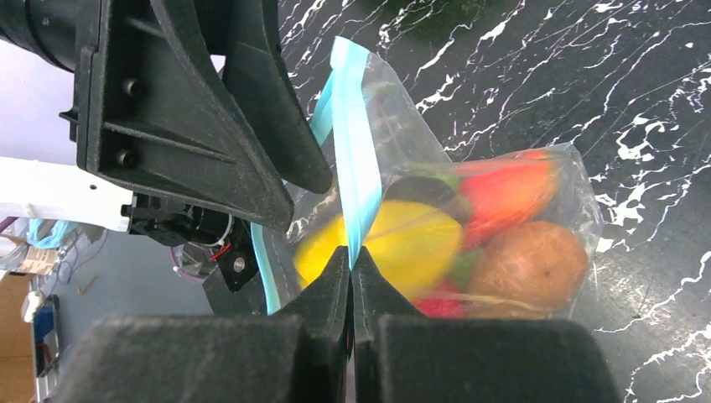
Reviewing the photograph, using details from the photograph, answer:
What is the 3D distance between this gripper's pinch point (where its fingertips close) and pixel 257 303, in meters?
0.36

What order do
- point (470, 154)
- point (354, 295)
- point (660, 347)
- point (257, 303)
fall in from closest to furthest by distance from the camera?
point (354, 295) → point (660, 347) → point (470, 154) → point (257, 303)

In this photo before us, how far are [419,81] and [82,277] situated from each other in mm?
734

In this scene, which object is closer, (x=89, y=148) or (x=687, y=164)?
(x=89, y=148)

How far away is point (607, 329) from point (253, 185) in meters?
0.29

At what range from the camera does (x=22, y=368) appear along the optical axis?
2.401 ft

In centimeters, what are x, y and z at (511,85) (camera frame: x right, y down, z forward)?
(16.1, -12.4, 37.5)

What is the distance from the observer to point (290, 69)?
22.00 inches

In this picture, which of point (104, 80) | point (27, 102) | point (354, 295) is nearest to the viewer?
point (354, 295)

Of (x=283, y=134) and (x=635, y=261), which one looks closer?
(x=283, y=134)

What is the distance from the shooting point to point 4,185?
344 millimetres

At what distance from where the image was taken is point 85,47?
136 millimetres

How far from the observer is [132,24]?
0.13 m

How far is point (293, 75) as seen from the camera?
21.65 inches

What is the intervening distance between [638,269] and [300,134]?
0.28 metres

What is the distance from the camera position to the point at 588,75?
33.9 centimetres

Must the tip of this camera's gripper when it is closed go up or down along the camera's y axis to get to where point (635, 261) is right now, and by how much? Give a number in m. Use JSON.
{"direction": "down", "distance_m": 0.026}

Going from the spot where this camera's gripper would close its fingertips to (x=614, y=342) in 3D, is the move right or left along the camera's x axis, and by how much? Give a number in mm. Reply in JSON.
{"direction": "right", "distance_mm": 202}

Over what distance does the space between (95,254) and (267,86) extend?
71.7 centimetres

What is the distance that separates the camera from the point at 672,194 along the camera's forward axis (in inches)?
11.22

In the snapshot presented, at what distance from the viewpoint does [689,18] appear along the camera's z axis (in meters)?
0.31

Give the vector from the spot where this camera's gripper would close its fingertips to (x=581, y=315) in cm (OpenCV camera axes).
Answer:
(18.6, 7.1, 14.5)

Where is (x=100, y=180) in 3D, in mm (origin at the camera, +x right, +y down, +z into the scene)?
(-281, -28, 396)

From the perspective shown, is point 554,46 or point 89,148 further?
point 554,46

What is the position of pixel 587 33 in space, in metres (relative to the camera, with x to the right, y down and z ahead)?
(0.225, -0.167, 0.350)

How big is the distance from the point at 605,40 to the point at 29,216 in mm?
591

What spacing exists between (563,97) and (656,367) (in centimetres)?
23.7
